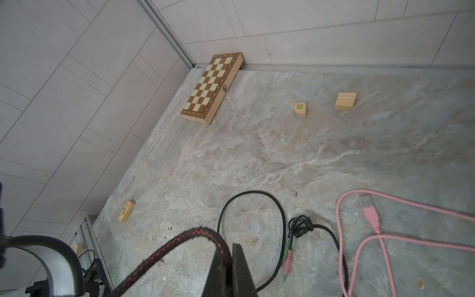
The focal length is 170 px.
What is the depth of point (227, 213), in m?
0.373
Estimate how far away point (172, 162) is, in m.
0.534
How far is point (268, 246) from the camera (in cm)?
30.9
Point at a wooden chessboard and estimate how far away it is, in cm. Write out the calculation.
Position in the image: (200, 109)
Edges: (193, 120), (231, 53)
Apparent size = sqrt((231 - 193)^2 + (120 - 53)^2) = 77 px
True size: about 24.7 cm
Distance = focal length * true size / apparent size = 170 * 24.7 / 77 = 54.5 cm
